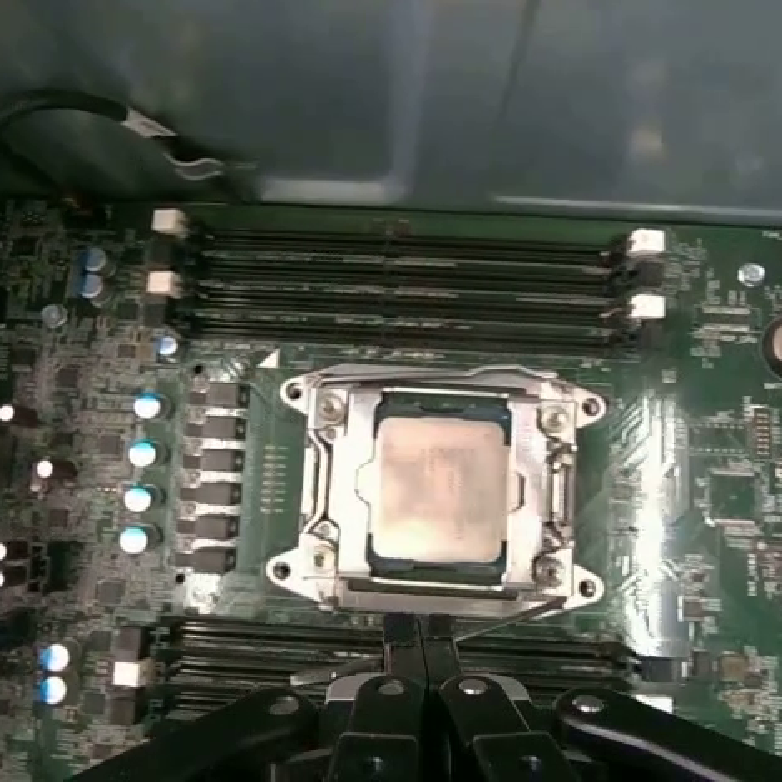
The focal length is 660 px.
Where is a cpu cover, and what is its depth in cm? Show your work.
Location: (330, 481)
Edge pixels: (303, 488), (574, 493)
Size in pixels = √((574 - 303)² + (493 - 488)²) = 271 px
Real size ≈ 8.3 cm
Depth = focal length · real size / size in pixels = 660 · 8.3 / 271 = 20.2 cm
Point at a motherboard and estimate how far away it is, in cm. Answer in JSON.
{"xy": [716, 481], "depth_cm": 20.5}
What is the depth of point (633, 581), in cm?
20.2
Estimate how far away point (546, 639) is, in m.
0.199
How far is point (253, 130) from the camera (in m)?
0.185
